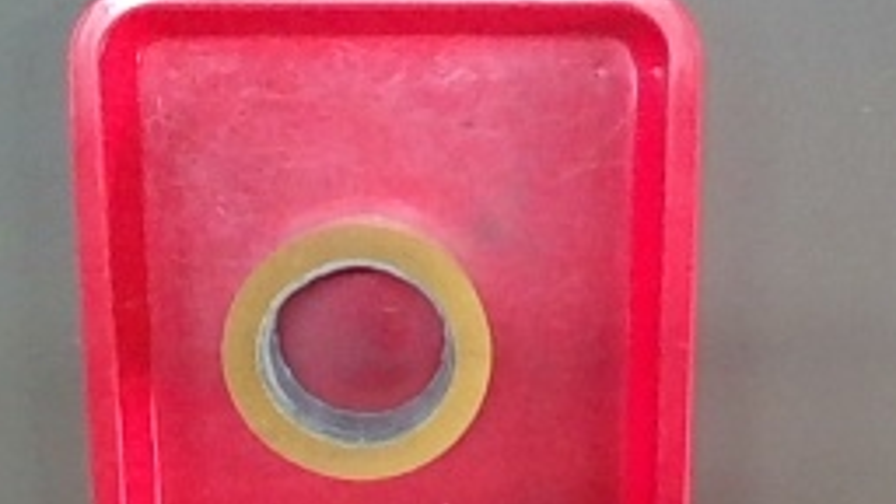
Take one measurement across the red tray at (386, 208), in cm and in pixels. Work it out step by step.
Actual size ≈ 26.3 cm
Opposite edges: (88, 352), (690, 346)
Size in the image = sqrt((690 - 88)^2 + (352 - 346)^2) = 602 px
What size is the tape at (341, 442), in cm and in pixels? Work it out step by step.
Actual size ≈ 11.4 cm
Opposite edges: (222, 350), (491, 350)
Size in the image = 491 - 222 = 269 px
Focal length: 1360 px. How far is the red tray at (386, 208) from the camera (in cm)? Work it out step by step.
Distance from the camera = focal length * actual size / size in the image = 1360 * 26.3 / 602 = 59.4 cm
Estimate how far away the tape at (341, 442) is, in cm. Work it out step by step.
Distance from the camera = focal length * actual size / size in the image = 1360 * 11.4 / 269 = 57.6 cm
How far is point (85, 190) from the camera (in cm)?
57.7
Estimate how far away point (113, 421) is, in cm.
59.7
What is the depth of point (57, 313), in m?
0.614
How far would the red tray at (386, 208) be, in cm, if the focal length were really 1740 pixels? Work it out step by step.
Distance from the camera = focal length * actual size / size in the image = 1740 * 26.3 / 602 = 76.0 cm
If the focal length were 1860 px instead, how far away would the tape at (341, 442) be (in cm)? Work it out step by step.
Distance from the camera = focal length * actual size / size in the image = 1860 * 11.4 / 269 = 78.8 cm
